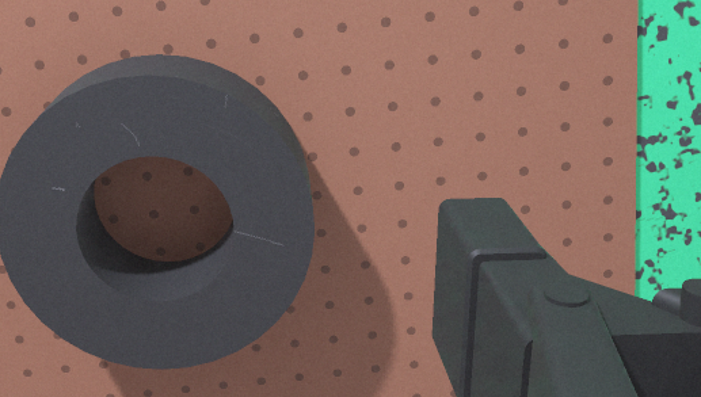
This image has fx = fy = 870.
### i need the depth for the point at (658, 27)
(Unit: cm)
18.9 cm.

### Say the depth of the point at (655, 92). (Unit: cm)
19.4 cm.

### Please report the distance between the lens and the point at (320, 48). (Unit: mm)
182 mm.

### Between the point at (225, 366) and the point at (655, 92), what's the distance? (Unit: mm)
116 mm.

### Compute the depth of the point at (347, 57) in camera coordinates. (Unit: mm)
183 mm.

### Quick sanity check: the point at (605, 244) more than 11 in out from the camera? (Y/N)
N.

